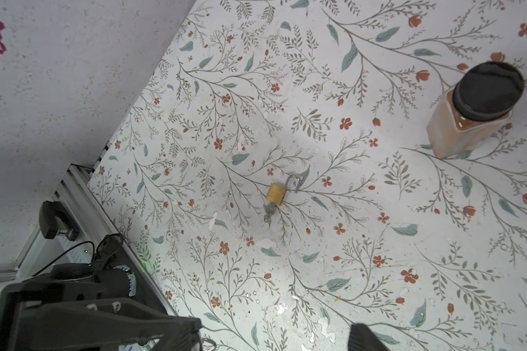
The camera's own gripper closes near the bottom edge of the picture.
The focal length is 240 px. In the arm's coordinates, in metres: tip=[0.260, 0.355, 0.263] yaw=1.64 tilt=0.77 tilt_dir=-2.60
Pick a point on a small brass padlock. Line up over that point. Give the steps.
Small brass padlock: at (276, 192)
Going straight down, the gripper lands at: (342, 277)
Error right in the picture ≈ -0.085 m
Error up in the picture ≈ 0.109 m
Picture right, in the arm's axes = (cos(yaw), sin(yaw)) = (cos(1.64), sin(1.64)) = (-0.069, 0.998)
Picture up, in the arm's axes = (-sin(yaw), cos(yaw)) = (-0.998, -0.069)
Move = error right × picture right + error up × picture up = -0.085 × (-0.069, 0.998) + 0.109 × (-0.998, -0.069) = (-0.103, -0.092) m
Target = tip + move = (0.260, 0.355) + (-0.103, -0.092) = (0.157, 0.263) m
Distance to move = √((-0.103)² + (-0.092)²) = 0.138 m
Already lined up (within 0.02 m)? 0.138 ≥ 0.02, so no
